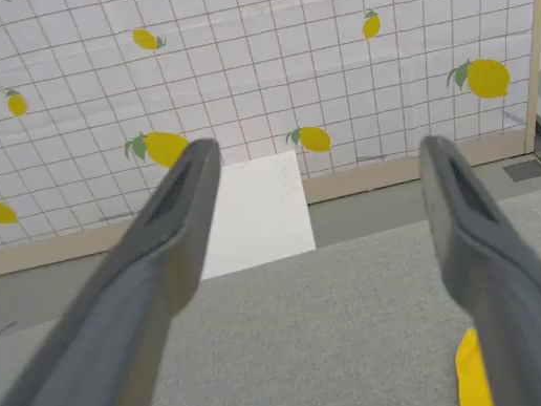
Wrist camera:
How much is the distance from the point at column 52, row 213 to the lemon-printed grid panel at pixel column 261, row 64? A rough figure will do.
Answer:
They're about 19 in apart.
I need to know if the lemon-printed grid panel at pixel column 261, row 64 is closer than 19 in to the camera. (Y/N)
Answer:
N
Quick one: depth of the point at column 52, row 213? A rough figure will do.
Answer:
The point at column 52, row 213 sits about 39 in away.
